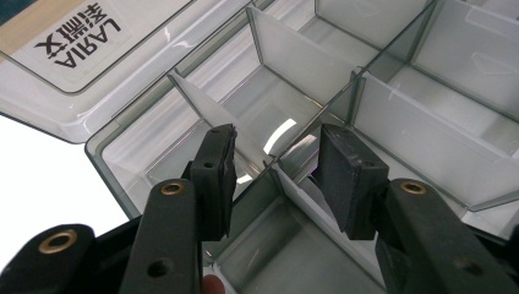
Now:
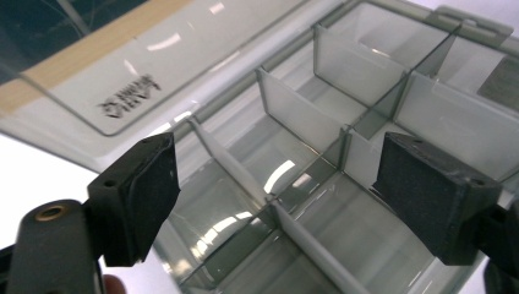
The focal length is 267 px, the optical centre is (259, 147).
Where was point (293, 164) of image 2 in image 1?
[293, 122]
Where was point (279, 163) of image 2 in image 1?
[279, 121]
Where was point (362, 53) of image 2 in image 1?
out of view
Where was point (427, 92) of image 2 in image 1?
[459, 21]
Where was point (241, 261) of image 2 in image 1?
[241, 232]
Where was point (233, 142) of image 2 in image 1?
[224, 100]
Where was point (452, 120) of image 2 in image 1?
[488, 56]
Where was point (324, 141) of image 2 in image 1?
[331, 92]
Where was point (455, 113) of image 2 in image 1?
[495, 46]
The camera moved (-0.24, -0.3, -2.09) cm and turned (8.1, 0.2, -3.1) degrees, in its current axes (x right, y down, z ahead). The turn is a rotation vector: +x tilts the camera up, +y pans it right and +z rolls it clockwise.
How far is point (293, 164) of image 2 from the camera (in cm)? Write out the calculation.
Same point in image 1: (293, 122)
Lens distortion: small
Without the rotation = (293, 122) rotated by (-8.1, -0.2, 3.1) degrees = (292, 162)
Parallax in y = 162 - 164 = -2 px, too small to triangulate
Depth ~ 16.6 cm
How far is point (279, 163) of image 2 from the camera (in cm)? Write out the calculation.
Same point in image 1: (279, 121)
Lens distortion: small
Without the rotation = (279, 121) rotated by (-8.1, -0.2, 3.1) degrees = (278, 160)
Parallax in y = 160 - 163 = -3 px, too small to triangulate
Depth ~ 16.8 cm
